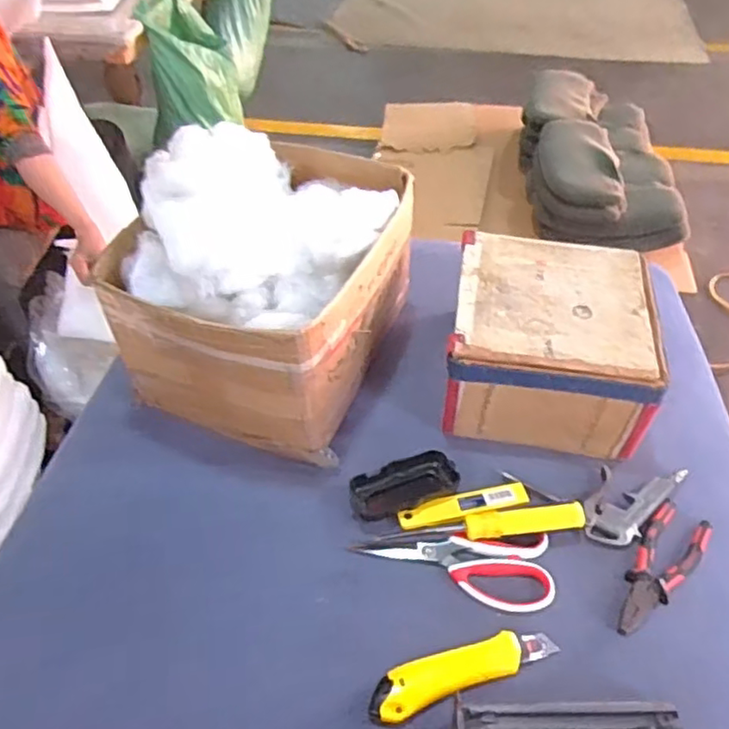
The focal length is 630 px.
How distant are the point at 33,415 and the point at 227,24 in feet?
5.61

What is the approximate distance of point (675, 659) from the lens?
0.55m

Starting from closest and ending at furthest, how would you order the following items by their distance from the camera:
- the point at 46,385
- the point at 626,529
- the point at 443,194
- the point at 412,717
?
the point at 412,717 → the point at 626,529 → the point at 46,385 → the point at 443,194

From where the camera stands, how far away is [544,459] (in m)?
0.68

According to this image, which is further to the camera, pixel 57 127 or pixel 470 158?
pixel 470 158

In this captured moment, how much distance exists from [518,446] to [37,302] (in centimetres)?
129.6

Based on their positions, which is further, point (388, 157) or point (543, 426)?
point (388, 157)

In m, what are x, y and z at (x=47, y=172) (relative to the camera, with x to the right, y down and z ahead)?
(-0.650, -0.394, 1.294)

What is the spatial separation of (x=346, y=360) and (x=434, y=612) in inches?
10.07

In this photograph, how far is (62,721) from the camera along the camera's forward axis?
520 millimetres

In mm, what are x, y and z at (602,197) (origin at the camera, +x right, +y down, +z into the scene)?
(714, -499, 1888)

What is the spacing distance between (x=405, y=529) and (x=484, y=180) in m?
1.93

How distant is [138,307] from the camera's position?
1.944 ft

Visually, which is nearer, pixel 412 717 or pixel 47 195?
pixel 412 717

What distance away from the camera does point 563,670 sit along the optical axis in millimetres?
537

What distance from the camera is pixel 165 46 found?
1706 millimetres

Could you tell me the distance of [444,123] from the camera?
2.53 m

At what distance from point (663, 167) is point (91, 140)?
5.690 ft

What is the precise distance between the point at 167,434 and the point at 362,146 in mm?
2252

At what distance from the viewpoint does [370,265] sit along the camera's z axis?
0.63 metres

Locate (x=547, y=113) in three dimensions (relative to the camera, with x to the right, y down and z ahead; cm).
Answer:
(59.4, -81.5, 204.6)

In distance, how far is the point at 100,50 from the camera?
5.516 ft

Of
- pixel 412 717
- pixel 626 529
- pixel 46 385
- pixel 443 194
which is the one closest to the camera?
pixel 412 717
